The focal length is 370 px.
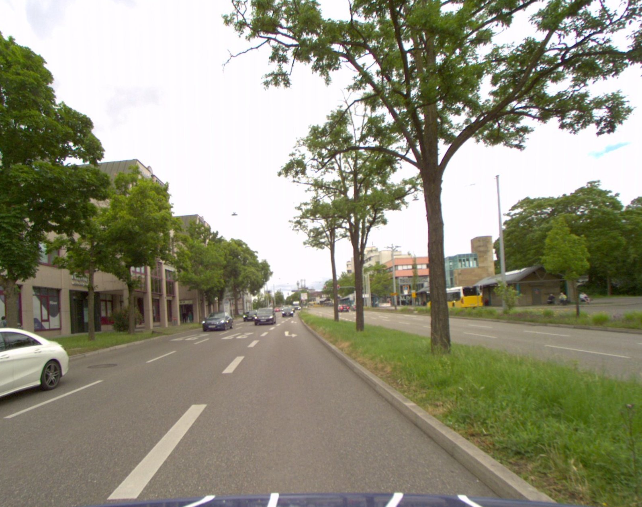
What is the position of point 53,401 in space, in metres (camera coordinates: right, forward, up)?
(-5.37, 6.35, -2.91)

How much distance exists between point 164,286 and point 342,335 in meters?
26.6

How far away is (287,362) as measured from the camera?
10.7m

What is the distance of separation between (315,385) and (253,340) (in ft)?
37.3

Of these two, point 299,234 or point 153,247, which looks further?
point 153,247

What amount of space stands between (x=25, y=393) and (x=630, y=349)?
16465mm

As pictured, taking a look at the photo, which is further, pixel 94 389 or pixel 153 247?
pixel 153 247

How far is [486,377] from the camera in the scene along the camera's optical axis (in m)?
6.28

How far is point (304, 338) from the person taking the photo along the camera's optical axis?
18.4 m

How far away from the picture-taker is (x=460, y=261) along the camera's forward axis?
6678cm

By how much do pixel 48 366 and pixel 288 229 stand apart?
13.3 meters

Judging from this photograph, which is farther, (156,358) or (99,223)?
(99,223)

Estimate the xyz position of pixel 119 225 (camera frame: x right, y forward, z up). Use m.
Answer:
(-10.82, 18.74, 1.51)

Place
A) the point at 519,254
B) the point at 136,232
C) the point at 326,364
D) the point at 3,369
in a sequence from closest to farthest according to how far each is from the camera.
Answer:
the point at 3,369
the point at 326,364
the point at 136,232
the point at 519,254

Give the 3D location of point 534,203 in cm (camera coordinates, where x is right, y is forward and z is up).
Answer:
(2397, 4684, 533)

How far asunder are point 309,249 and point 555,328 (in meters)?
15.6

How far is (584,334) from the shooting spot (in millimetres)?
17665

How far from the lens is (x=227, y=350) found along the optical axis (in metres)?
14.2

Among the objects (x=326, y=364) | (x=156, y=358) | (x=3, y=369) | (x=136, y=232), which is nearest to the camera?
(x=3, y=369)

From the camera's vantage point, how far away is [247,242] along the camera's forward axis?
6929cm

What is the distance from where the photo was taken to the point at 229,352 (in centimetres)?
1361

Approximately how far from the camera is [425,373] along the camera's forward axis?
22.3 feet

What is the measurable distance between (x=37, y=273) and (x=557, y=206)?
46414 mm
